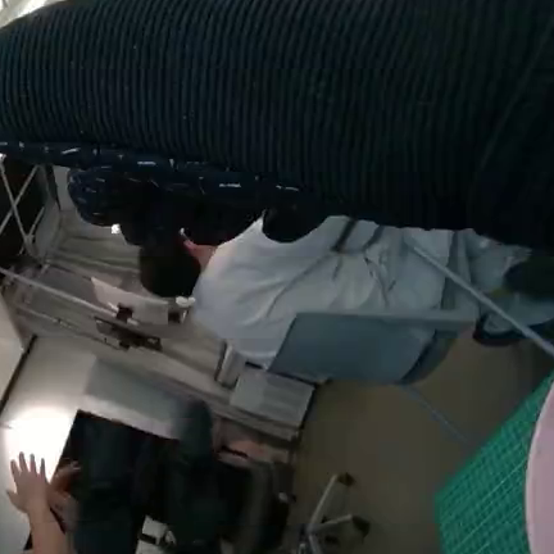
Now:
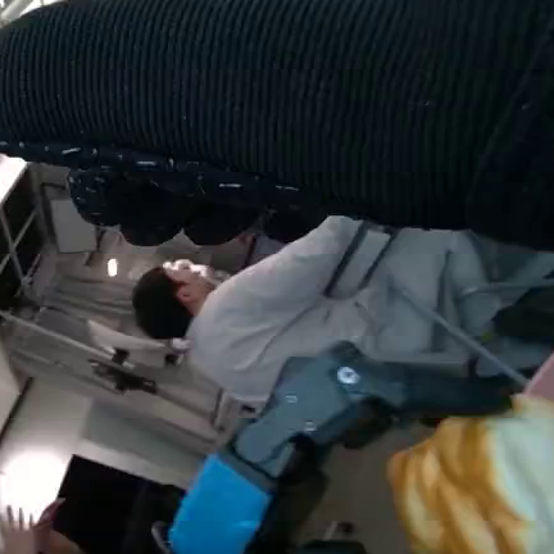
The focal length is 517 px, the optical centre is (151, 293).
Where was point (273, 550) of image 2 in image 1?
moved
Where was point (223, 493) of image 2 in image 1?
moved
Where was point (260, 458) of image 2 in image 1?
moved
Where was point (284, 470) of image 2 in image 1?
moved
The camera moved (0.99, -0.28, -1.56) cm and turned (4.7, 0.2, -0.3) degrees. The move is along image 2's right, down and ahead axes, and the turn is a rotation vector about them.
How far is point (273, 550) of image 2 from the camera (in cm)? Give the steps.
In image 1: it moved, so can't triangulate
Estimated depth ≈ 19.8 cm
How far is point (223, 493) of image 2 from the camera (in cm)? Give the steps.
In image 1: it moved, so can't triangulate
Estimated depth ≈ 18.6 cm
